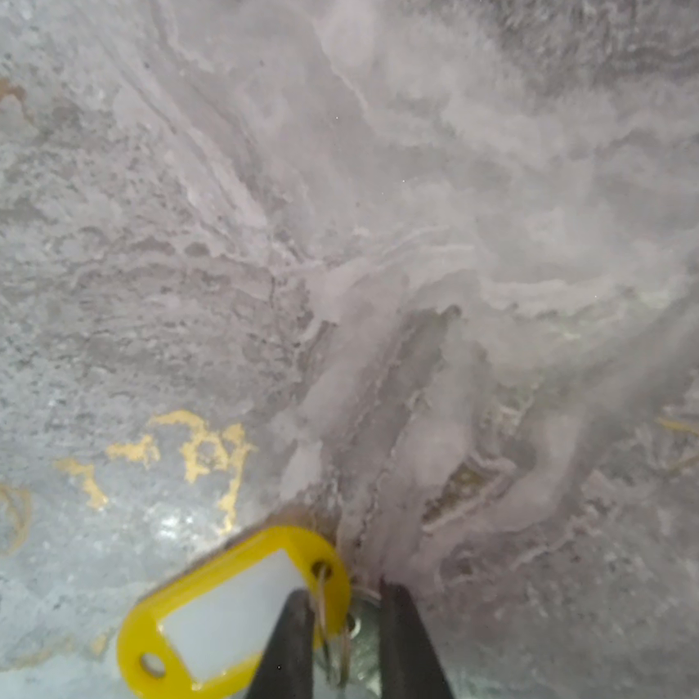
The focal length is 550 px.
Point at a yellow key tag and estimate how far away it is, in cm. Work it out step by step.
Position in the image: (196, 632)
Opposite edges: (124, 680), (339, 560)
Size in pixels = sqrt((339 - 124)**2 + (680 - 560)**2) = 246 px
True size ~ 4.9 cm
Depth = focal length * true size / size in pixels = 550 * 4.9 / 246 = 11.0 cm
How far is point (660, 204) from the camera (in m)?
0.092
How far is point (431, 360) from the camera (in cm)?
9.8
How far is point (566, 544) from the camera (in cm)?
9.8
